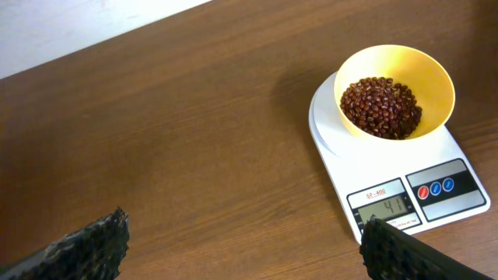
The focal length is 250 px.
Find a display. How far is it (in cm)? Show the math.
Position in the image: (387, 208)
Edge pixels: (361, 217), (403, 203)
Size in pixels = √((403 - 361)² + (217 - 203)²) = 44 px
Actual size ≈ 5.1 cm
Depth = focal length · actual size / size in pixels = 250 · 5.1 / 44 = 29.0 cm
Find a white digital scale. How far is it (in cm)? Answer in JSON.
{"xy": [415, 186], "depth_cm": 29.2}
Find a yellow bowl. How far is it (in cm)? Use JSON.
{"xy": [398, 62], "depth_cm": 30.0}
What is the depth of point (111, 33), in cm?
49.5
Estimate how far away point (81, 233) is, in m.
0.07
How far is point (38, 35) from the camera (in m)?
0.46
